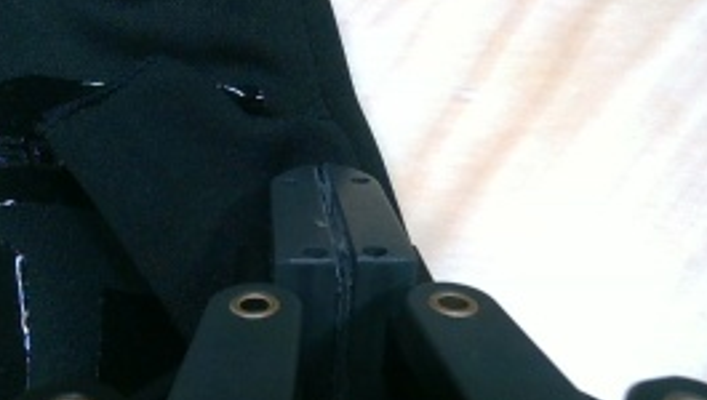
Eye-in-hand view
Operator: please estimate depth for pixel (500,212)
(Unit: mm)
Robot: About 126 millimeters.
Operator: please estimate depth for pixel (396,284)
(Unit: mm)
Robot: About 84 millimeters.
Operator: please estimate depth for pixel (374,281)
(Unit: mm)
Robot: About 83 millimeters.
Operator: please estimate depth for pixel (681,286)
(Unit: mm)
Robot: About 128 millimeters.
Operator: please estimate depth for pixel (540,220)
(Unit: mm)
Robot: About 127 millimeters.
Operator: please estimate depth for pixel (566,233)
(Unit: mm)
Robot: About 127 millimeters.
